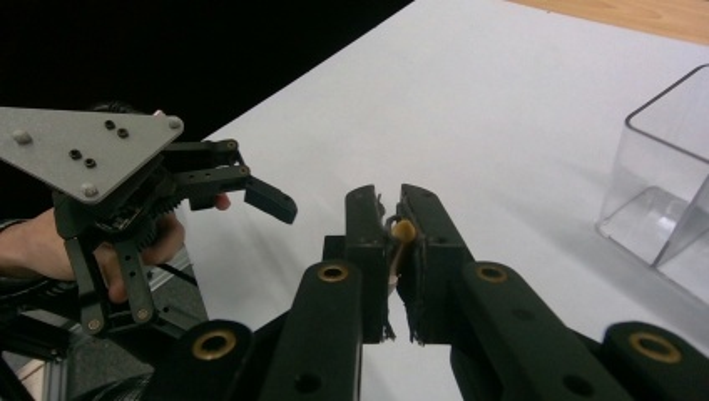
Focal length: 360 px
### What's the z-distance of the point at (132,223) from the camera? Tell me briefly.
About 0.212 meters from the camera.

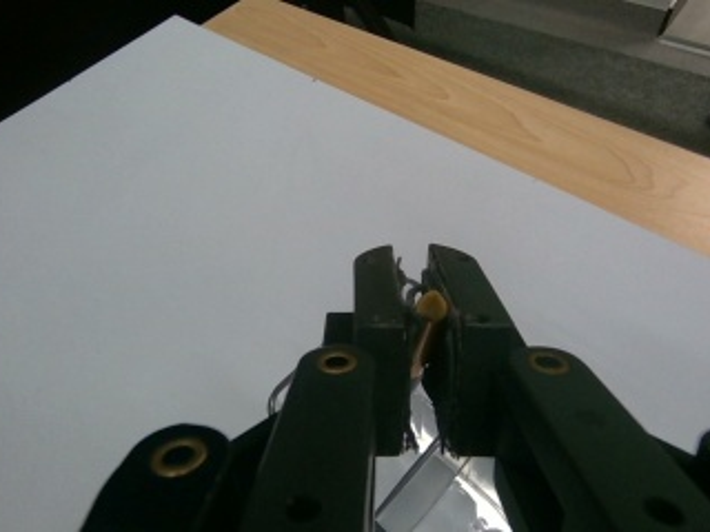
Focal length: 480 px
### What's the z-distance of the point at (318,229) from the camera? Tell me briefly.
About 0.306 meters from the camera.

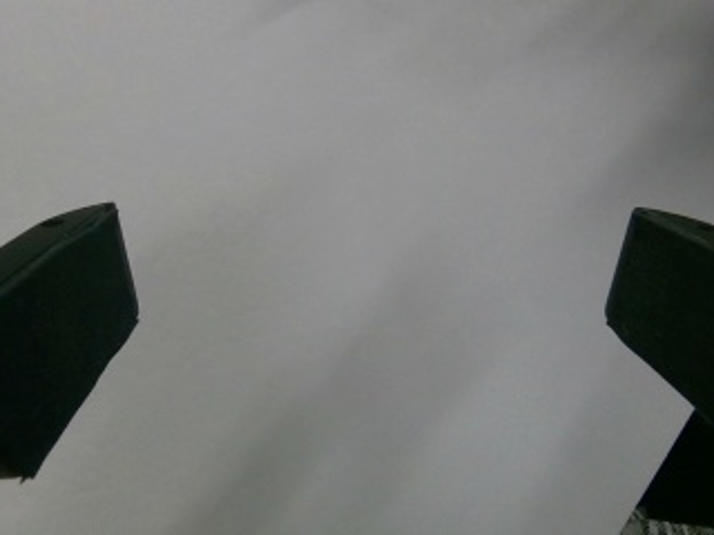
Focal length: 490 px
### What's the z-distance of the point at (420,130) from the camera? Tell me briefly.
About 0.226 meters from the camera.

